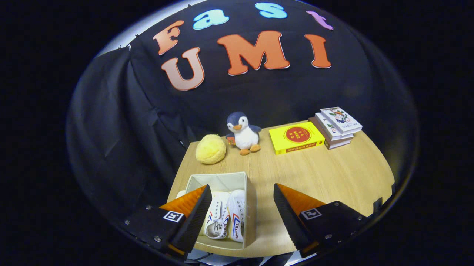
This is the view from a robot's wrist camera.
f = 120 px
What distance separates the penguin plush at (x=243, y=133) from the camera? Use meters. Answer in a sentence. The distance from the camera to the penguin plush at (x=243, y=133) is 0.566 m.
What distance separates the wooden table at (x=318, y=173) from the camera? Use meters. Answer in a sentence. The distance from the camera to the wooden table at (x=318, y=173) is 0.394 m.
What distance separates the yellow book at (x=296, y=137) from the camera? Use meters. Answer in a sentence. The distance from the camera to the yellow book at (x=296, y=137) is 0.548 m.
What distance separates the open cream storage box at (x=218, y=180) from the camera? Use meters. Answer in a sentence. The distance from the camera to the open cream storage box at (x=218, y=180) is 0.367 m.
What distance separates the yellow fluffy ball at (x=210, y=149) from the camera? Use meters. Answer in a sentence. The distance from the camera to the yellow fluffy ball at (x=210, y=149) is 0.549 m.
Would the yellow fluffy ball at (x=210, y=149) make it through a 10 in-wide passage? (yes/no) yes
